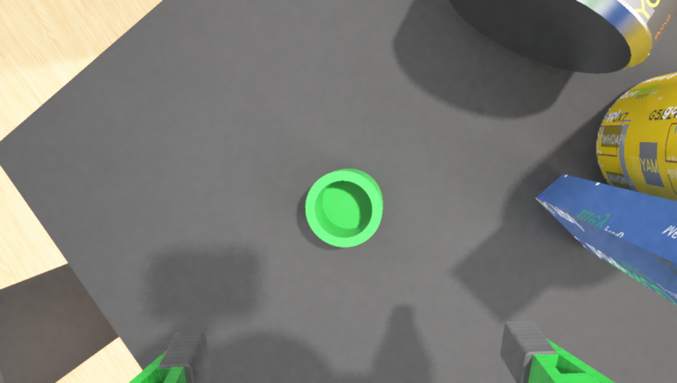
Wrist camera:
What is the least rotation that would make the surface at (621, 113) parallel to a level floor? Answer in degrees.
90
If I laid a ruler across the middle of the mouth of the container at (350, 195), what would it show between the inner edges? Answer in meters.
0.030
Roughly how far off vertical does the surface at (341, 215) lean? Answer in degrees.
90
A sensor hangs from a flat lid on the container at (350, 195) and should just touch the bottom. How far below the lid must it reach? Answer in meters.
0.019
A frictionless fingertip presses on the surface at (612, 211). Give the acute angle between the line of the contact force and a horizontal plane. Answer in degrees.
0
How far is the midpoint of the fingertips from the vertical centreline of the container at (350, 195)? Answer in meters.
0.036
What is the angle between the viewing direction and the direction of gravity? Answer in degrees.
12
